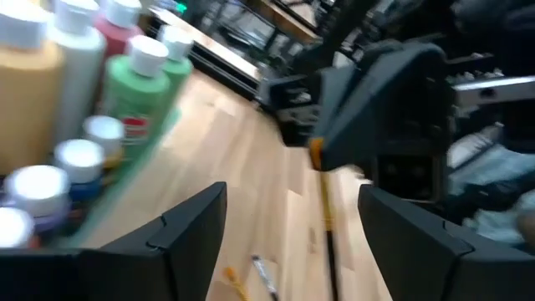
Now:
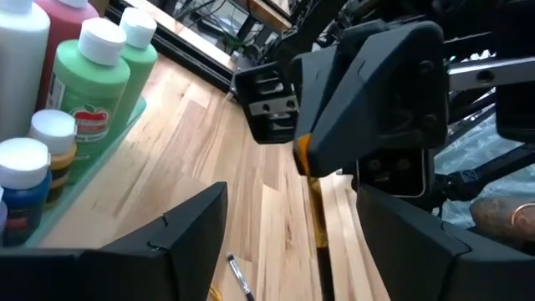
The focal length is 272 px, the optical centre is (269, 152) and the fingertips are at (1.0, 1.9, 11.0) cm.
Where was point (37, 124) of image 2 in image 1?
[91, 128]
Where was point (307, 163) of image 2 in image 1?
[319, 161]
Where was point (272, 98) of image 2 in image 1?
[299, 106]
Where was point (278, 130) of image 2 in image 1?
[303, 136]
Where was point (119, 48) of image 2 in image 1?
[161, 62]
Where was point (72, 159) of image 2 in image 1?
[119, 159]
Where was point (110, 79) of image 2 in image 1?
[152, 89]
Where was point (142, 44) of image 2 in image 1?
[179, 58]
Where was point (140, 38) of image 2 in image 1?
[178, 53]
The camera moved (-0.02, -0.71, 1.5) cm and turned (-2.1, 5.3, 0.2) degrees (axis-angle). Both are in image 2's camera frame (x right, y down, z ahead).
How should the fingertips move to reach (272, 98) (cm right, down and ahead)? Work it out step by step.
Same point in image 1: (299, 106)
Lens distortion: small
Corrected for the turn = (299, 106) rotated by (2.1, -5.3, -0.2) degrees = (274, 96)
Disparity in x = 274 - 272 = 2 px, too small to triangulate
Estimated depth ≈ 18.9 cm
Right of the camera = (x - centre x) · depth / focal length = (272 - 269) · 18.9 / 272 = 0.2 cm
Down from the camera = (y - centre y) · depth / focal length = (98 - 152) · 18.9 / 272 = -3.8 cm
Offset = (right, down, depth) - fingertips = (0.2, -3.8, 18.9) - (1.0, 1.9, 11.0) = (-0.8, -5.7, 7.9) cm
Between the fingers? no
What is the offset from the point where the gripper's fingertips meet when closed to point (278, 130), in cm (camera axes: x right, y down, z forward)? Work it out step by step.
Same point in image 1: (303, 136)
Lens distortion: small
Corrected for the turn = (303, 136) rotated by (2.1, -5.3, -0.2) degrees = (278, 126)
Disparity in y = 126 - 130 = -4 px, too small to triangulate
Estimated depth ≈ 20.9 cm
Right of the camera = (x - centre x) · depth / focal length = (278 - 269) · 20.9 / 272 = 0.7 cm
Down from the camera = (y - centre y) · depth / focal length = (130 - 152) · 20.9 / 272 = -1.7 cm
Offset = (right, down, depth) - fingertips = (0.7, -1.7, 20.9) - (1.0, 1.9, 11.0) = (-0.3, -3.6, 9.9) cm
Between the fingers? no
